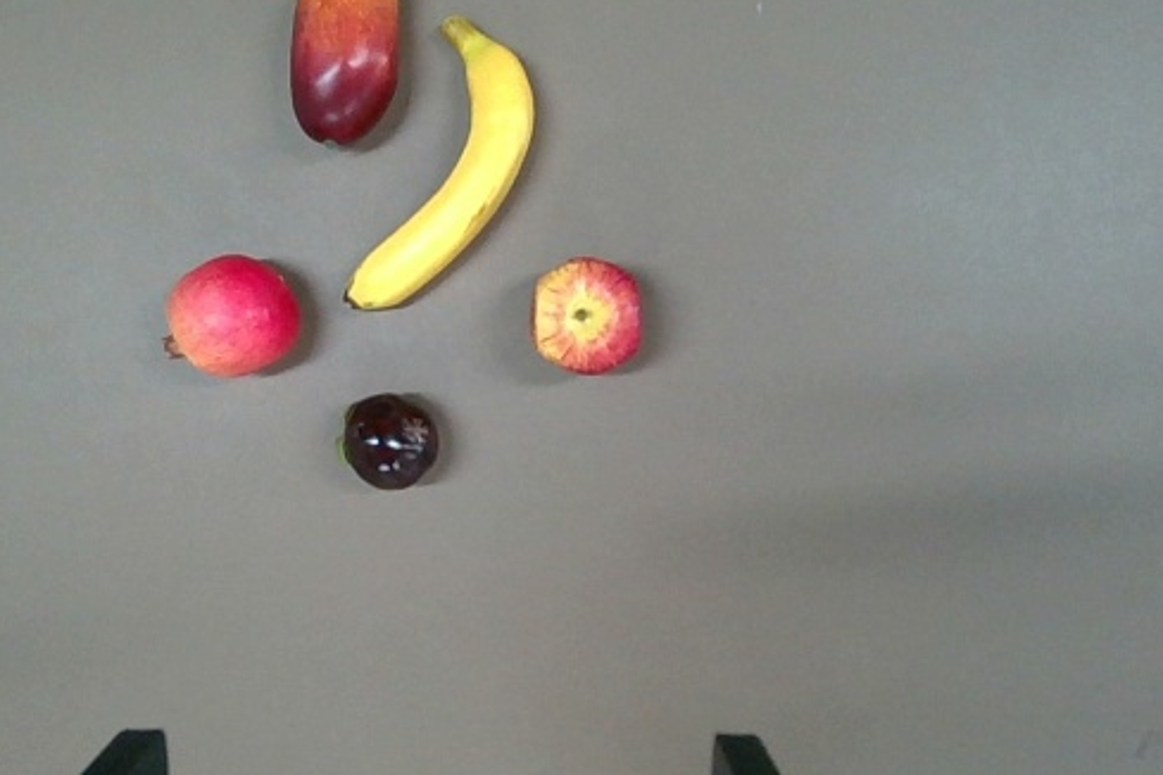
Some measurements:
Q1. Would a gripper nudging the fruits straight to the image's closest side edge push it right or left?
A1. left

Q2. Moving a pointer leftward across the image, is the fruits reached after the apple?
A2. yes

